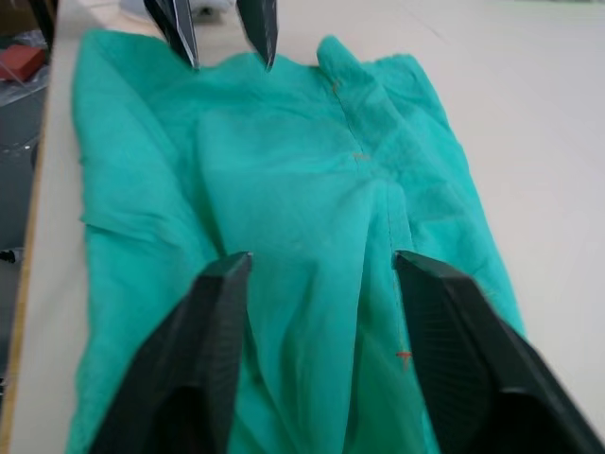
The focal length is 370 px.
the point at <334, 279> distance to camera (meters): 0.117
camera-to-point at <270, 196> distance (meters): 0.149
est. distance the point at <404, 243> to the point at <131, 101> (meters): 0.152
the point at <282, 116> observed depth (meters): 0.219
the point at <286, 405> depth (from camera) (meters): 0.101
distance from camera to the point at <404, 243> (meters): 0.140
the point at <163, 248> z-depth (meters): 0.141
the point at <334, 279> to the point at <163, 248> straight line (meters): 0.069
